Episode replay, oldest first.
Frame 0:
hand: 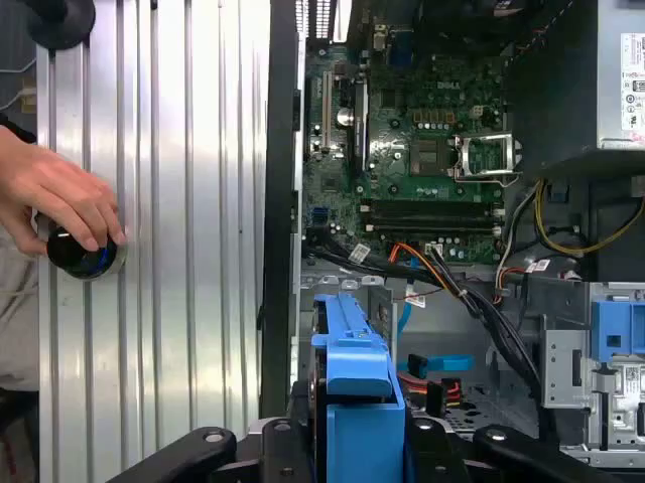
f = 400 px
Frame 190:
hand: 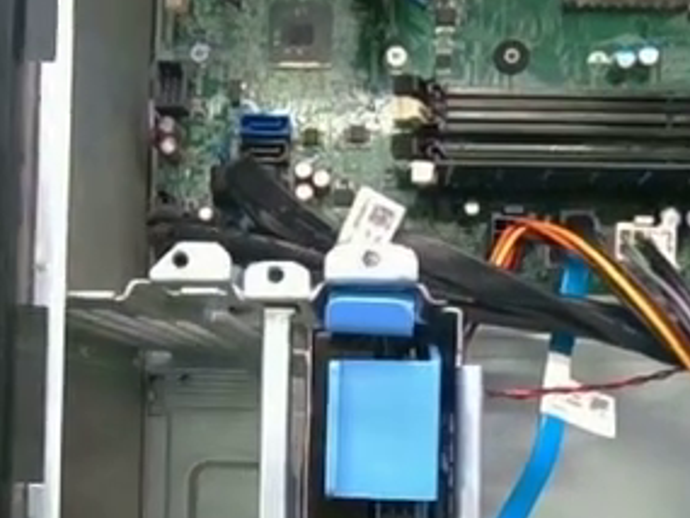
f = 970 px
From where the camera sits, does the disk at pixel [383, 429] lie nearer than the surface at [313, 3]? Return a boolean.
True
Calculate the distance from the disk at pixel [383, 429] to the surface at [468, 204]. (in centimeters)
15.2 centimetres.
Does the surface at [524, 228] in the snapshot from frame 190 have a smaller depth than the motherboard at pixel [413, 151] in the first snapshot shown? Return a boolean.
True
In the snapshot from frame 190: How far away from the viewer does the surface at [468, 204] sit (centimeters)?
32.0 centimetres.
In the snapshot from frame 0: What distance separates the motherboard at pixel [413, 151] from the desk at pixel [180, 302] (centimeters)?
32.2 centimetres.
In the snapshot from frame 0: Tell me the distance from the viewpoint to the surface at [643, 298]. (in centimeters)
30.6 centimetres.
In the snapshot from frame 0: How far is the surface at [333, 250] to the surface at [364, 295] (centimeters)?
8.5 centimetres.
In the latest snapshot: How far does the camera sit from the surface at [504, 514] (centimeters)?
26.5 centimetres.
